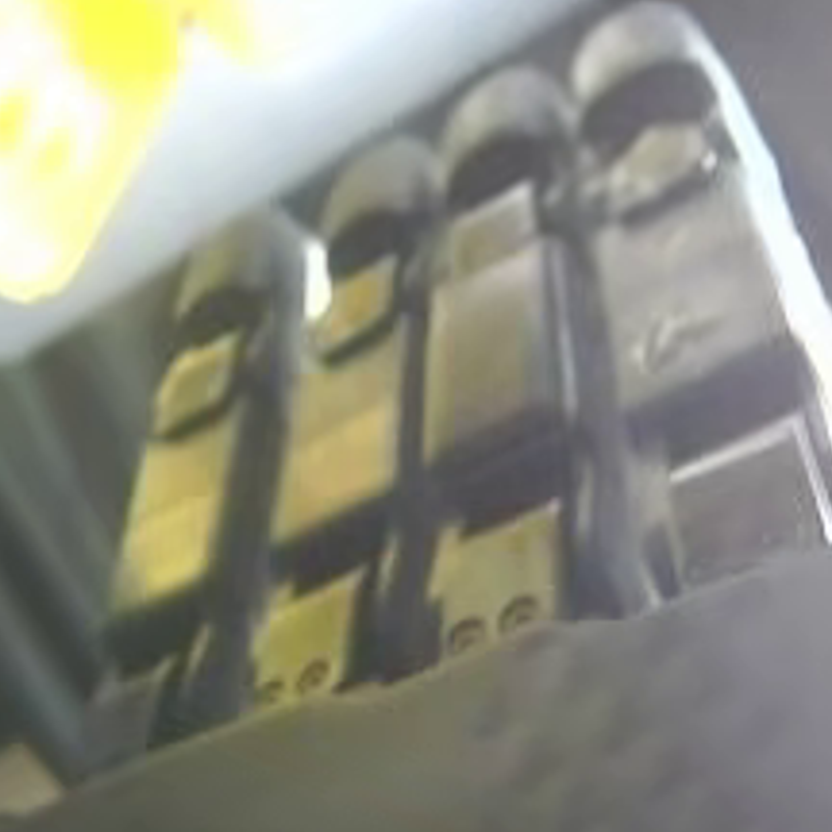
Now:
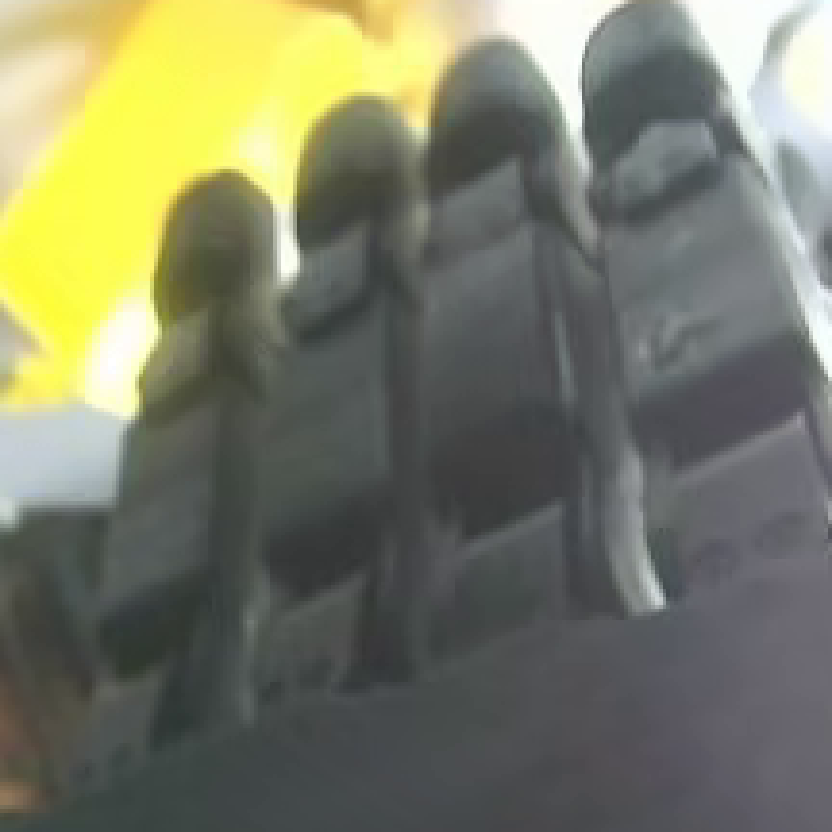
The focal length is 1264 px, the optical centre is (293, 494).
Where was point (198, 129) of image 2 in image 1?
out of view
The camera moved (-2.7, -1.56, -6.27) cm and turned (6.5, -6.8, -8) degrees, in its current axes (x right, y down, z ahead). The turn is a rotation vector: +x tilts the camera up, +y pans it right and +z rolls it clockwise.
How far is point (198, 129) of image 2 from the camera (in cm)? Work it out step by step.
In image 1: out of view, so can't triangulate
Depth by eye ≈ 24.5 cm
